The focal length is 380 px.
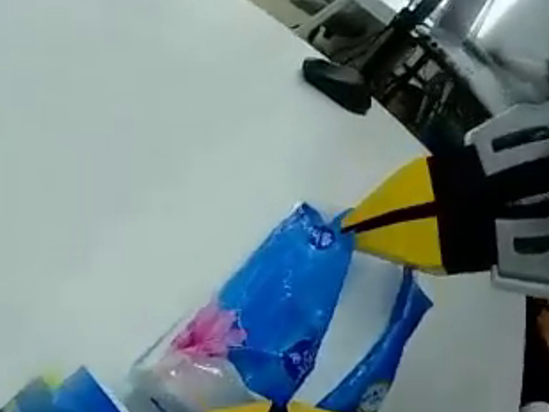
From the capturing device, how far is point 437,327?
0.907 ft

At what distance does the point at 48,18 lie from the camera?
276 millimetres

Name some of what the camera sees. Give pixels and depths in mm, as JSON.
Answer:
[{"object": "white table", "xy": [15, 176], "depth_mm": 175}]

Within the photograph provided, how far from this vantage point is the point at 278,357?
0.12 metres

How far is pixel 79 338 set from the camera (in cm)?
14.6

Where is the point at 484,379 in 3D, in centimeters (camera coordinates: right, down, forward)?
(18.6, 15.0, 26.7)

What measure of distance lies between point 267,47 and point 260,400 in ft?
1.40

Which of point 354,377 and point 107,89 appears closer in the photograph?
point 354,377

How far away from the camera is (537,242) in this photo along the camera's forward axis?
111 mm

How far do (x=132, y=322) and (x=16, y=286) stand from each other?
6.0 centimetres

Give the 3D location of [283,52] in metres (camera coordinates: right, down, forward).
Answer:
(0.011, -0.201, 0.461)

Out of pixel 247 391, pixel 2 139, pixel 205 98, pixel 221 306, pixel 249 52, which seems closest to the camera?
pixel 247 391

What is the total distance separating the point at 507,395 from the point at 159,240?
331 millimetres

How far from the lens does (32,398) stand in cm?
9.4

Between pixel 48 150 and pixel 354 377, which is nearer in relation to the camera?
pixel 354 377

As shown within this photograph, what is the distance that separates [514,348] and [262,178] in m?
0.32

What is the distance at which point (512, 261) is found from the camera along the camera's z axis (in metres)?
0.12

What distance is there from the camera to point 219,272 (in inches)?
8.20
